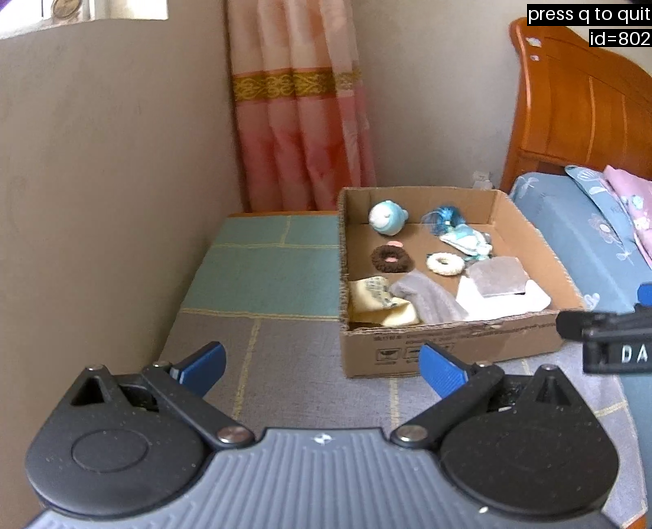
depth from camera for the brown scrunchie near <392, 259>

0.380 metres

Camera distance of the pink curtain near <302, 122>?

0.631 metres

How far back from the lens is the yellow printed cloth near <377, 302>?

0.288 metres

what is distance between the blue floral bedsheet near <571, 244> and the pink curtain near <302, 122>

0.800 metres

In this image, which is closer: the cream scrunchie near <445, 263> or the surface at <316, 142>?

the cream scrunchie near <445, 263>

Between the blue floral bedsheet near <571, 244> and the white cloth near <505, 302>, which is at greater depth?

the blue floral bedsheet

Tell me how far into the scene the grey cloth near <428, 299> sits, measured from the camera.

0.294 metres

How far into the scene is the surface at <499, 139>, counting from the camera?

1.001 metres

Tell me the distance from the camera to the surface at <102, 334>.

0.227 metres

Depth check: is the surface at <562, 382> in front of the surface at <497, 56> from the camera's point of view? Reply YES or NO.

YES

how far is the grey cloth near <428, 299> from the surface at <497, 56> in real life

1.095 metres

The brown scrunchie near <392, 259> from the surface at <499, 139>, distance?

1.032 metres

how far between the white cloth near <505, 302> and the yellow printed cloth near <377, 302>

0.156 metres

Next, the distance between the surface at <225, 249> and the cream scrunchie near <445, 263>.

0.311 metres

